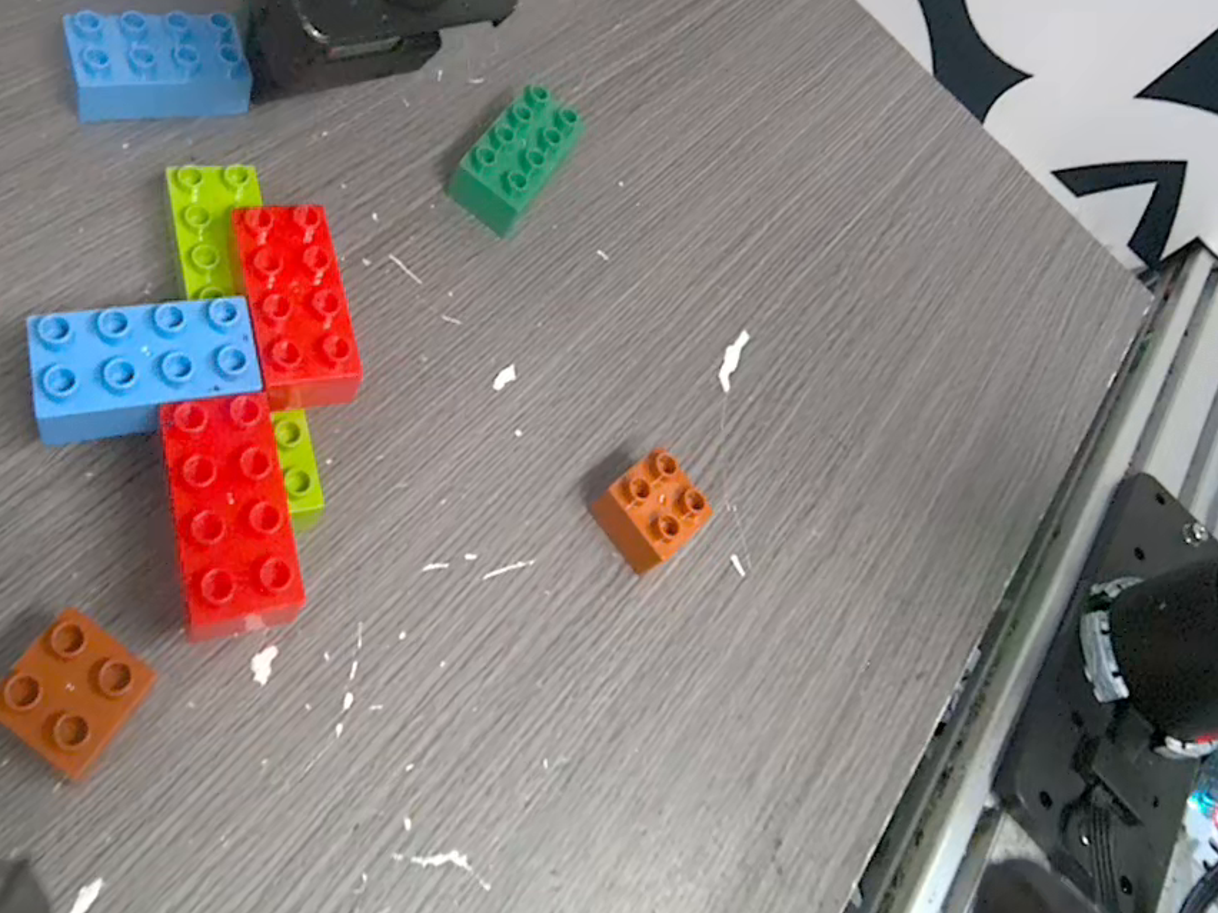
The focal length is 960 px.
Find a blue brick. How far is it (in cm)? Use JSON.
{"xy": [117, 362], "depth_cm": 28.3}
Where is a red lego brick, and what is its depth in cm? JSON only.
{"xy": [232, 523], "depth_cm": 27.5}
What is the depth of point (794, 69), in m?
0.547
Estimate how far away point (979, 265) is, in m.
0.528
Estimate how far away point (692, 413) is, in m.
0.407
